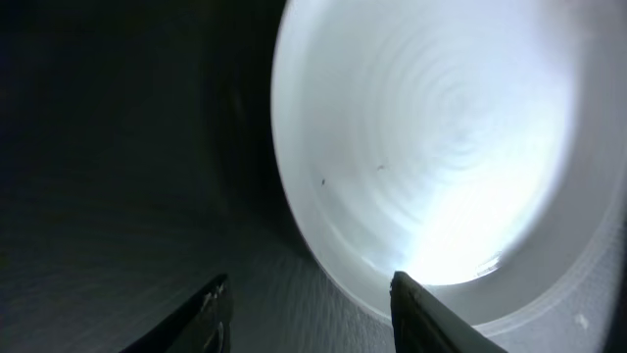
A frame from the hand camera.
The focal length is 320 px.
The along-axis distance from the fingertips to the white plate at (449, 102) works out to 0.081 m.
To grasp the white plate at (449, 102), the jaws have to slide right.
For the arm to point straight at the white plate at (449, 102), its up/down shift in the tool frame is 0.038 m up.
